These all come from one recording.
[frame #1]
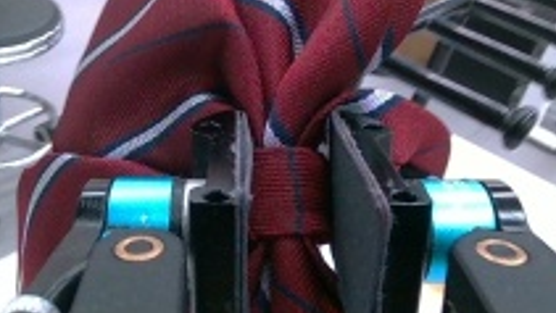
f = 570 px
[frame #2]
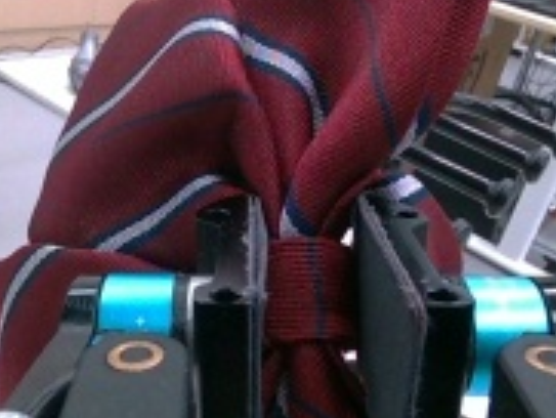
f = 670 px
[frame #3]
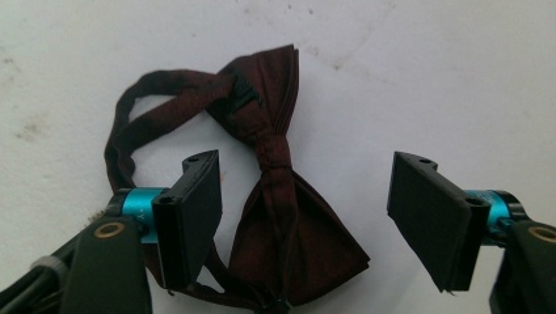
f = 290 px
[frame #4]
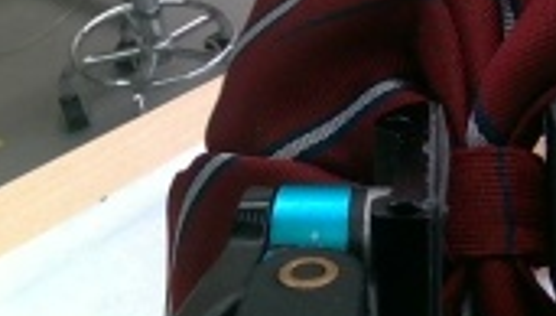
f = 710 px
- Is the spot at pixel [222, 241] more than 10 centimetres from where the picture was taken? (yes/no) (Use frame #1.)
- no
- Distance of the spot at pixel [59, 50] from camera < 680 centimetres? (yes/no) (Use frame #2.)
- yes
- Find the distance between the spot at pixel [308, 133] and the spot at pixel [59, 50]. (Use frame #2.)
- 293.4 centimetres
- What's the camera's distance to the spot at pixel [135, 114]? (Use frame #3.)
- 15.6 centimetres
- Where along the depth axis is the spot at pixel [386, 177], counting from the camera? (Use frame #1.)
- 8.4 centimetres
